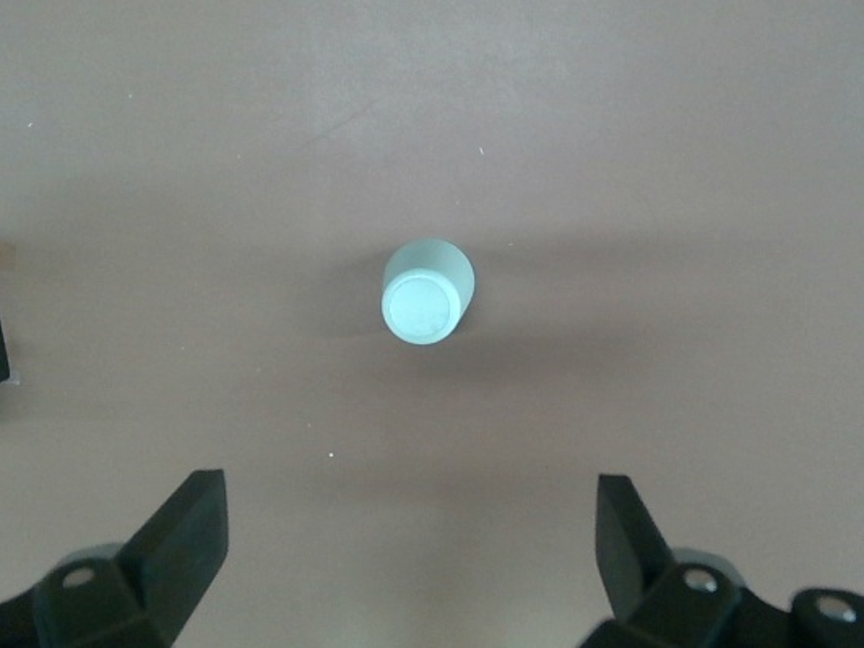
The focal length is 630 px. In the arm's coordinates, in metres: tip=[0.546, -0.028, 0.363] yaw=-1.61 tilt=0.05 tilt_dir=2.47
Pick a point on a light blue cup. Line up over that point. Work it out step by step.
Light blue cup: at (429, 275)
Where the gripper would land: (454, 277)
Error right in the picture ≈ -0.017 m
Error up in the picture ≈ 0.004 m
Picture right, in the arm's axes = (cos(yaw), sin(yaw)) = (cos(-1.61), sin(-1.61)) = (-0.039, -0.999)
Picture up, in the arm's axes = (-sin(yaw), cos(yaw)) = (0.999, -0.039)
Move = error right × picture right + error up × picture up = -0.017 × (-0.039, -0.999) + 0.004 × (0.999, -0.039) = (0.005, 0.017) m
New position = tip + move = (0.546, -0.028) + (0.005, 0.017) = (0.551, -0.011) m
Distance to move = √(0.005² + 0.017²) = 0.018 m
Lined up already (within 0.02 m)? 0.018 < 0.02, so yes
